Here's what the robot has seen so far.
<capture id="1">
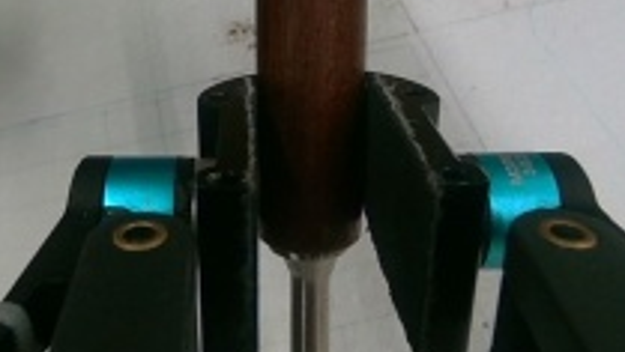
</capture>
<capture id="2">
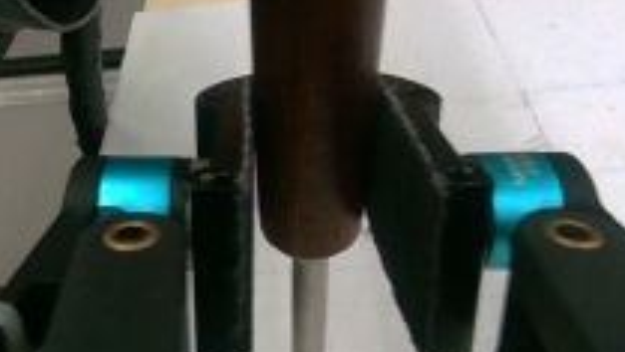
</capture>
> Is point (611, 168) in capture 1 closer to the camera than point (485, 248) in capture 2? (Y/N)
N.
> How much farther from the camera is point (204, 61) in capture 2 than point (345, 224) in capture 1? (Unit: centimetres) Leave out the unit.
32.8
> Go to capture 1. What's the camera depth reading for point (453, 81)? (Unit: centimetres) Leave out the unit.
28.9
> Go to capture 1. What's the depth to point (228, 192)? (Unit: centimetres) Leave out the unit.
7.3
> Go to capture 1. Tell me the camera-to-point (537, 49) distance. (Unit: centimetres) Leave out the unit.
29.9
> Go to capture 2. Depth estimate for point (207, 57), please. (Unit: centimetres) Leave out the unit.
42.7
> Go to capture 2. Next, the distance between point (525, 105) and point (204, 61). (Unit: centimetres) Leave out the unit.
20.0
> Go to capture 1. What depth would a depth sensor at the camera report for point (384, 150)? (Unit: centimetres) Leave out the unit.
9.0
